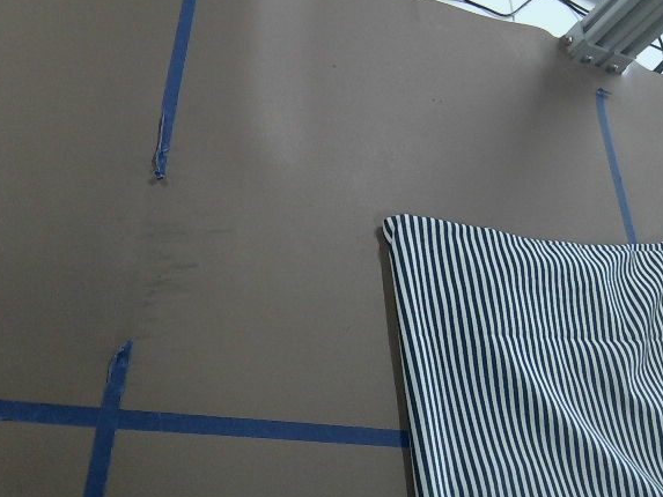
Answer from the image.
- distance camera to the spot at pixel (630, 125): 53.9 cm
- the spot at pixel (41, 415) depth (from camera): 27.2 cm
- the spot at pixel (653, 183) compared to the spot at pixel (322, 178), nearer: The spot at pixel (322, 178)
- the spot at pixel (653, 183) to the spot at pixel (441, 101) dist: 22.6 cm
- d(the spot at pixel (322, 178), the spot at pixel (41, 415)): 23.0 cm
